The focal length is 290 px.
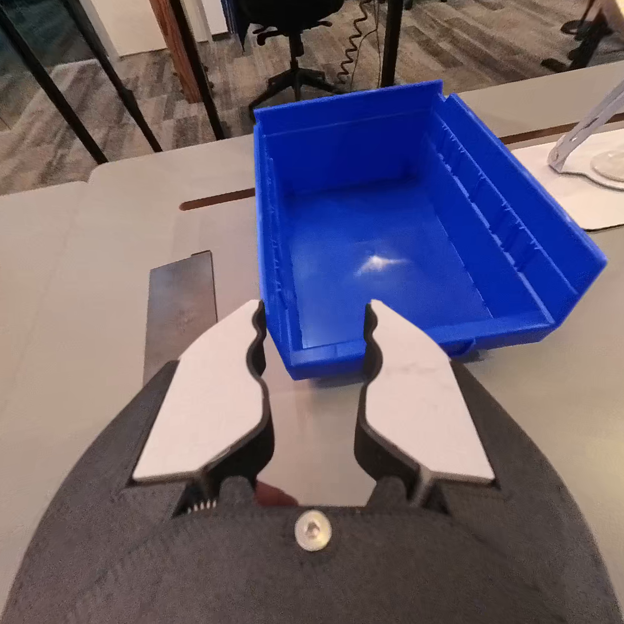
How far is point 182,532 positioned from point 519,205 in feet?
0.95

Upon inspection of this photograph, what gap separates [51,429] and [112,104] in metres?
3.08

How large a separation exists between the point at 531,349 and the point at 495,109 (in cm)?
44.2

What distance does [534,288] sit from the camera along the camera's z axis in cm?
22.7

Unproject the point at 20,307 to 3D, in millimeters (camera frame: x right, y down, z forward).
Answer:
(-348, -3, 355)

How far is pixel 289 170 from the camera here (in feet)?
1.29

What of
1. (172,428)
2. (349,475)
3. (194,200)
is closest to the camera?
(172,428)

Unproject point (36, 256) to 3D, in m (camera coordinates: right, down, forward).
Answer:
(-0.372, -0.073, 0.407)

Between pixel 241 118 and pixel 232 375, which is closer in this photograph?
pixel 232 375

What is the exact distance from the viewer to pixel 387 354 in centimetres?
9.3

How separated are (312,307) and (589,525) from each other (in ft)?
0.86

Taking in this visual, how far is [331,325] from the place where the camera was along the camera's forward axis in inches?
11.34

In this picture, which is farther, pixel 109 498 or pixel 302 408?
pixel 302 408

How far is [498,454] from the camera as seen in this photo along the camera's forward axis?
0.06 metres

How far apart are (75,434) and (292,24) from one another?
2.17 meters

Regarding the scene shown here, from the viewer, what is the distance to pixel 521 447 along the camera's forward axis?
64 millimetres

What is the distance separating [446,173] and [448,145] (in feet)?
0.09

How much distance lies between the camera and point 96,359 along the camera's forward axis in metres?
0.29

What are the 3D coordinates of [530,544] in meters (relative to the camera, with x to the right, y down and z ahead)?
(0.038, 0.041, 0.048)

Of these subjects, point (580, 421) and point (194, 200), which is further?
point (194, 200)

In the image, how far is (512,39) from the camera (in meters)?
2.44

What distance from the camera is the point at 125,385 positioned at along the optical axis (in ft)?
0.90

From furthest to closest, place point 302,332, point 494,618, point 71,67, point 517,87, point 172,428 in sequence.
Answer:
point 71,67 > point 517,87 > point 302,332 > point 172,428 > point 494,618
